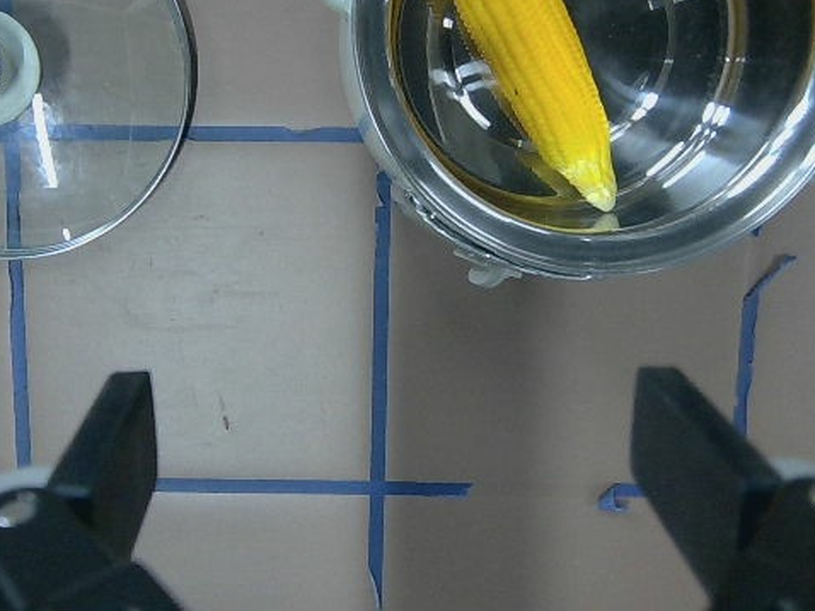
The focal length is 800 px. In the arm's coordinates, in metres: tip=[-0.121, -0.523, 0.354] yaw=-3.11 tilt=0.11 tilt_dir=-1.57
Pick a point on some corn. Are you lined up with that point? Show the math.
Corn: pixel (525, 67)
Where the gripper would land: (363, 205)
Gap right in the image ≈ 0.084 m
Gap up in the image ≈ 0.080 m
Image right, in the arm's axes = (cos(yaw), sin(yaw)) = (cos(-3.11), sin(-3.11)) = (-1.000, -0.032)
Image up, in the arm's axes = (-sin(yaw), cos(yaw)) = (0.032, -1.000)
Move = gap right × image right + gap up × image up = 0.084 × (-1.000, -0.032) + 0.080 × (0.032, -1.000) = (-0.081, -0.083) m
Target = tip + move = (-0.121, -0.523) + (-0.081, -0.083) = (-0.202, -0.606) m
Distance to move = √((-0.081)² + (-0.083)²) = 0.116 m
Lined up (within 0.02 m)? 0.116 ≥ 0.02, so no
